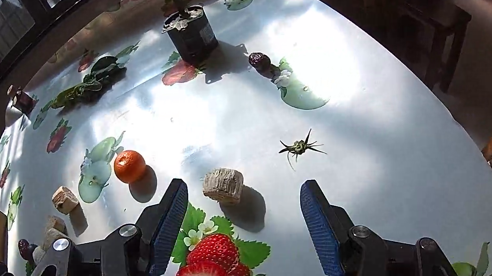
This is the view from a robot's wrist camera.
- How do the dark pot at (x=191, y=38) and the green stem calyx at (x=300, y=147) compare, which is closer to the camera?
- The green stem calyx.
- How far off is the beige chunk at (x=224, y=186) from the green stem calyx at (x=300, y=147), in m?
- 0.069 metres.
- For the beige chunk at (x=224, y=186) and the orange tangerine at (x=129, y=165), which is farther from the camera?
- The orange tangerine.
